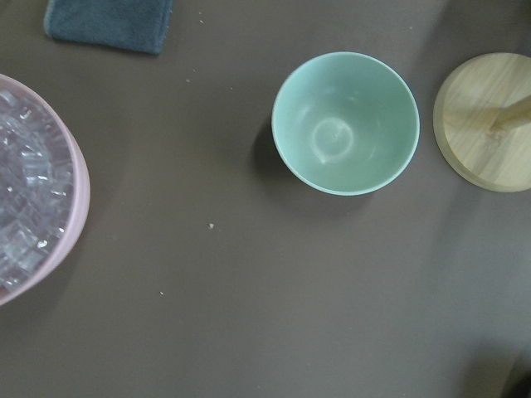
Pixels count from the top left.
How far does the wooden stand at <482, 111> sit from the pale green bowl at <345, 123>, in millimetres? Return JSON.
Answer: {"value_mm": 143}
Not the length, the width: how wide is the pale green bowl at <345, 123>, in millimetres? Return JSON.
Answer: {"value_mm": 133}
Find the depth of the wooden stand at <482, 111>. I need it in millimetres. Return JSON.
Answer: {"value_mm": 398}
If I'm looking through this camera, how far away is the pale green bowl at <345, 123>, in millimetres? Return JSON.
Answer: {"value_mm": 396}
